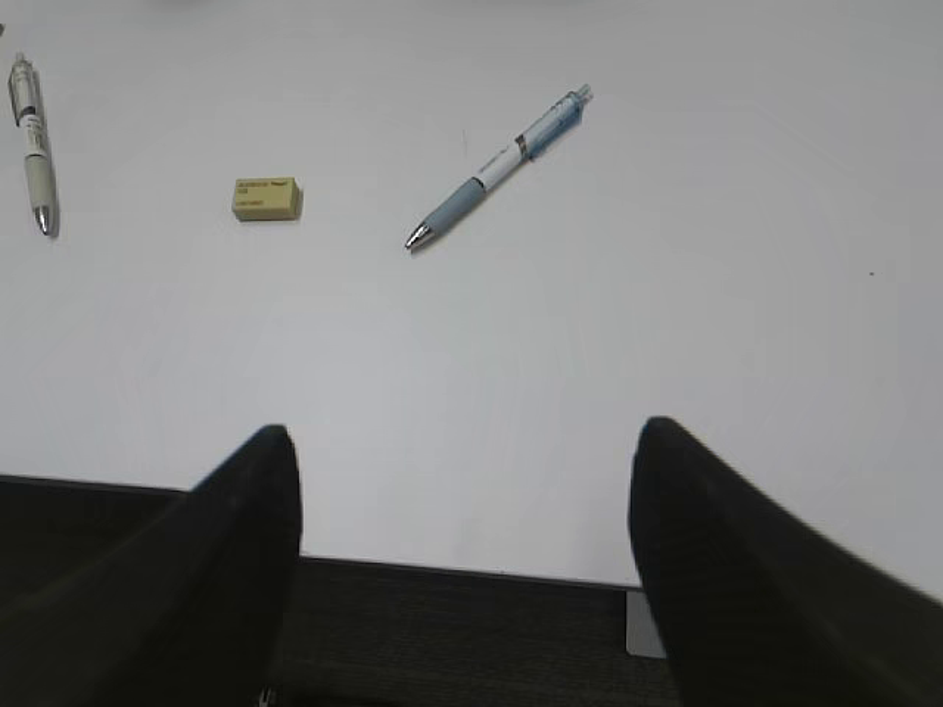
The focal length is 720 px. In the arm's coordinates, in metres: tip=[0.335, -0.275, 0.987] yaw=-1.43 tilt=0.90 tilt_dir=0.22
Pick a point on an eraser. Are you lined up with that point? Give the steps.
Eraser: at (268, 199)
Where the gripper would land if lowered straight down: (525, 671)
Offset right in the picture ≈ -0.118 m
Offset up in the picture ≈ 0.206 m
Picture right, in the arm's axes = (cos(yaw), sin(yaw)) = (cos(-1.43), sin(-1.43)) = (0.140, -0.990)
Picture up, in the arm's axes = (-sin(yaw), cos(yaw)) = (0.990, 0.140)
Move = offset right * picture right + offset up * picture up = -0.118 * (0.140, -0.990) + 0.206 * (0.990, 0.140) = (0.187, 0.146) m
New position = tip + move = (0.335, -0.275) + (0.187, 0.146) = (0.522, -0.129) m
Length of the move = sqrt(0.187^2 + 0.146^2) = 0.237 m
Lined up (within 0.02 m)? 0.237 >= 0.02, so no
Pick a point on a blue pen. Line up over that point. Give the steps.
Blue pen: at (501, 165)
Where the gripper would land if lowered straight down: (525, 671)
Offset right in the picture ≈ 0.005 m, after correcting for the viewing angle (in raw pixels, the point is left of the landing spot)
Offset up in the picture ≈ 0.222 m
Picture right, in the arm's axes = (cos(yaw), sin(yaw)) = (cos(-1.43), sin(-1.43)) = (0.140, -0.990)
Picture up, in the arm's axes = (-sin(yaw), cos(yaw)) = (0.990, 0.140)
Move = offset right * picture right + offset up * picture up = 0.005 * (0.140, -0.990) + 0.222 * (0.990, 0.140) = (0.220, 0.026) m
New position = tip + move = (0.335, -0.275) + (0.220, 0.026) = (0.555, -0.249) m
Length of the move = sqrt(0.220^2 + 0.026^2) = 0.222 m
Lined up before the move (within 0.02 m)? 0.222 >= 0.02, so no
